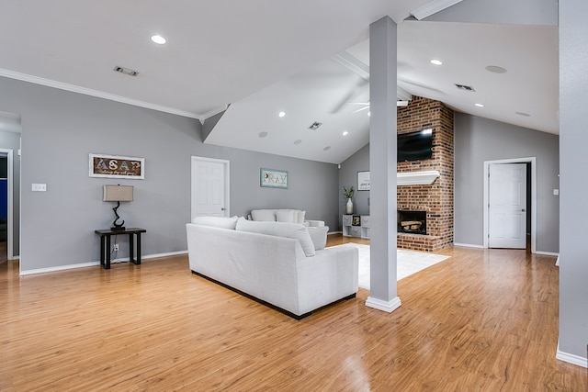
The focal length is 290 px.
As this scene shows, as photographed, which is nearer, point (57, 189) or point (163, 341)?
point (163, 341)

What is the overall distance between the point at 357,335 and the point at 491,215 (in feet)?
18.8

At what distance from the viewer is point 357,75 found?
5738 millimetres

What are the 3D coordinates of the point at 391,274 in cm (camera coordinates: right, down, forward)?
(98, 78, 293)

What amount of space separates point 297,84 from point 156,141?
9.45ft

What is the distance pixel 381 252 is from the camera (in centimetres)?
293

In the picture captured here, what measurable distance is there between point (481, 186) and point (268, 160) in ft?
16.6

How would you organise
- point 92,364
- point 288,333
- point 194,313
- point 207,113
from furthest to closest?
1. point 207,113
2. point 194,313
3. point 288,333
4. point 92,364

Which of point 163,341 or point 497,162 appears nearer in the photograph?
point 163,341

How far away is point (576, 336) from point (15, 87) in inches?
268

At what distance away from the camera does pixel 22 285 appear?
12.4 feet

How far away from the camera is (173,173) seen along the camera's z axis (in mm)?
5820

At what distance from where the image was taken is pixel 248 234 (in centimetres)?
318

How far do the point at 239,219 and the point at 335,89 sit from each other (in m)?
3.74

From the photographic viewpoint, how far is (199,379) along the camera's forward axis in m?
1.79

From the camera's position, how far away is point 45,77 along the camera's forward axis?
14.2 feet

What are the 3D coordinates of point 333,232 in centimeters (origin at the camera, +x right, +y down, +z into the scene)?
(130, 119, 952)

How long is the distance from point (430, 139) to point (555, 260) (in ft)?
10.5

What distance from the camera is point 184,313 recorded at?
285 centimetres

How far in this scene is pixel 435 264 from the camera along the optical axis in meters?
4.95

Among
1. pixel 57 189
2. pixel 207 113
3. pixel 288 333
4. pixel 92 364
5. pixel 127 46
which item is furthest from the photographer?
pixel 207 113

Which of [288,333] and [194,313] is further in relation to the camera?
[194,313]

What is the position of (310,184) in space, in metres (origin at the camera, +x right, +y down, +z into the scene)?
(0.48, -0.36, 8.80)
